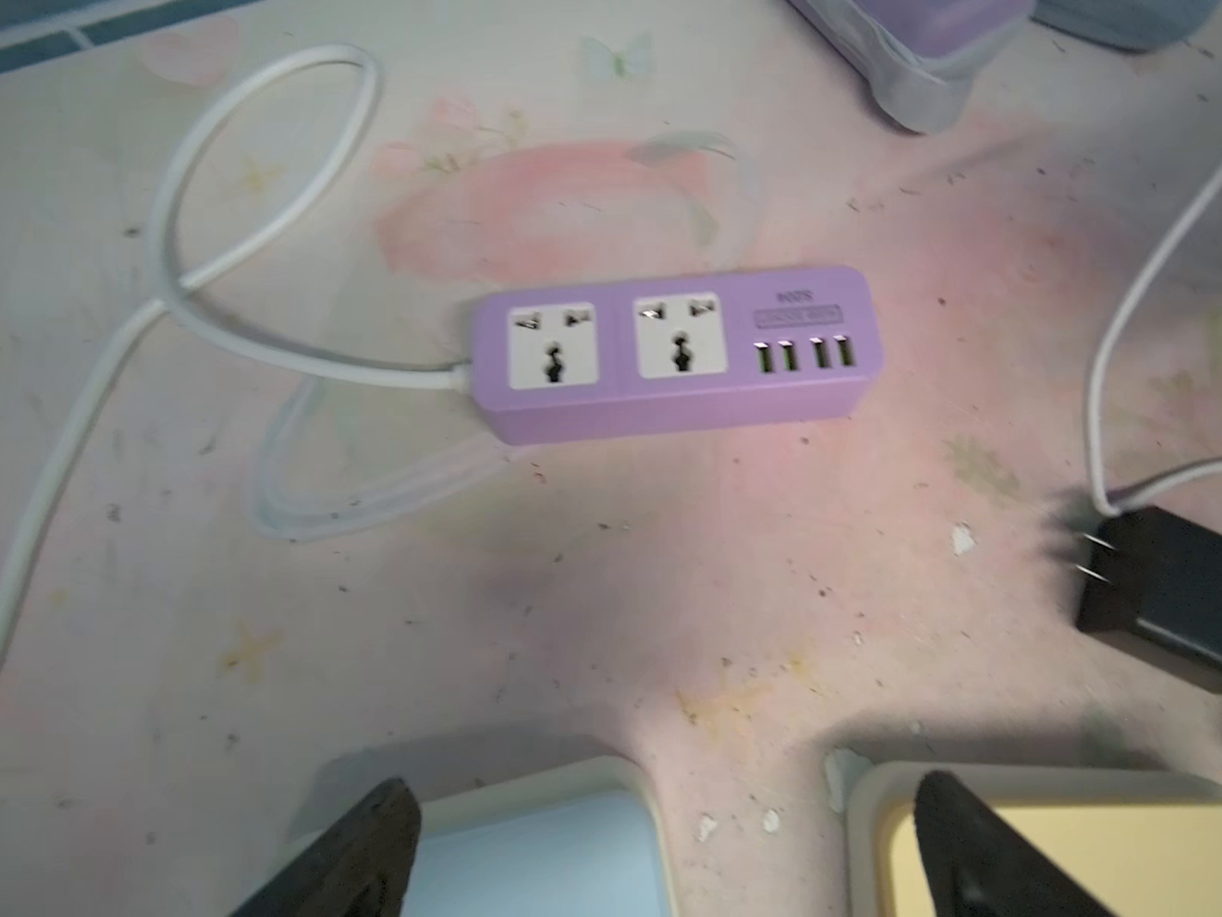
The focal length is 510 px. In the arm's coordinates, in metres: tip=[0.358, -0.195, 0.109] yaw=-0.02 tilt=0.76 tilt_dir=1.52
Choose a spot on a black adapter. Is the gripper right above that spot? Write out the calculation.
Black adapter: pixel (1187, 597)
Where the gripper would land: (658, 719)
Gap right in the image ≈ 0.183 m
Gap up in the image ≈ 0.039 m
Image right, in the arm's axes = (cos(yaw), sin(yaw)) = (cos(-0.02), sin(-0.02)) = (1.000, -0.020)
Image up, in the arm's axes = (-sin(yaw), cos(yaw)) = (0.020, 1.000)
Move = gap right × image right + gap up × image up = 0.183 × (1.000, -0.020) + 0.039 × (0.020, 1.000) = (0.184, 0.035) m
Target = tip + move = (0.358, -0.195) + (0.184, 0.035) = (0.542, -0.160) m
Distance to move = √(0.184² + 0.035²) = 0.187 m
Lined up (within 0.02 m)? 0.187 ≥ 0.02, so no
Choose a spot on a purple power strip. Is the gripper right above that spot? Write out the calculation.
Purple power strip: pixel (703, 351)
Where the gripper would land: (658, 719)
Gap right in the image ≈ 0.018 m
Gap up in the image ≈ 0.124 m
Image right, in the arm's axes = (cos(yaw), sin(yaw)) = (cos(-0.02), sin(-0.02)) = (1.000, -0.020)
Image up, in the arm's axes = (-sin(yaw), cos(yaw)) = (0.020, 1.000)
Move = gap right × image right + gap up × image up = 0.018 × (1.000, -0.020) + 0.124 × (0.020, 1.000) = (0.020, 0.124) m
Target = tip + move = (0.358, -0.195) + (0.020, 0.124) = (0.378, -0.071) m
Distance to move = √(0.020² + 0.124²) = 0.126 m
Lined up (within 0.02 m)? 0.126 ≥ 0.02, so no
